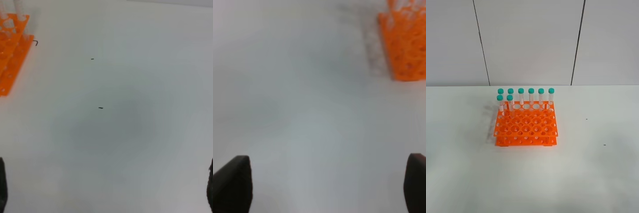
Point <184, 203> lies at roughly 37.2 centimetres from the camera.
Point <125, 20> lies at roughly 64.0 centimetres from the camera.
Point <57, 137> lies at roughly 43.1 centimetres from the camera.
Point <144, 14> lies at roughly 65.7 centimetres from the camera.
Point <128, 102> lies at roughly 48.1 centimetres from the camera.
